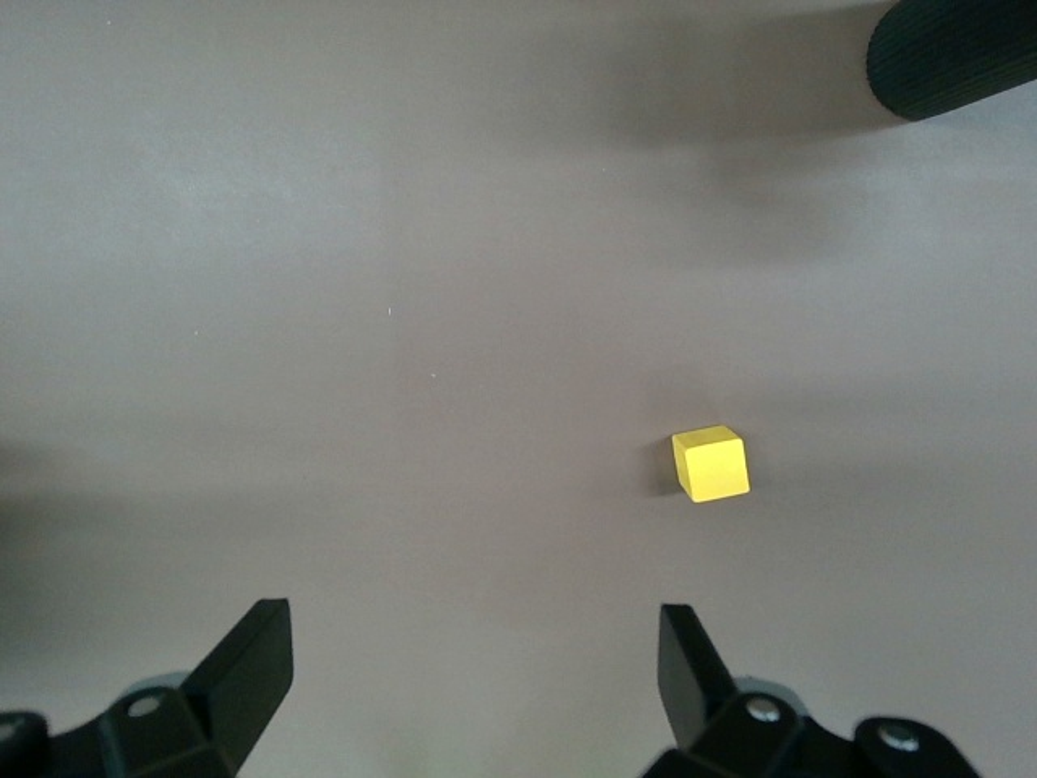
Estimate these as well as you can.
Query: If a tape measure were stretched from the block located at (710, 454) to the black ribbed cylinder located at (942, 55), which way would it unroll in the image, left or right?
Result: Right
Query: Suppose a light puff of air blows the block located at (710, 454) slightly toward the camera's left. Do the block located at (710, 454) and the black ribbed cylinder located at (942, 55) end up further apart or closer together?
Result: Further apart
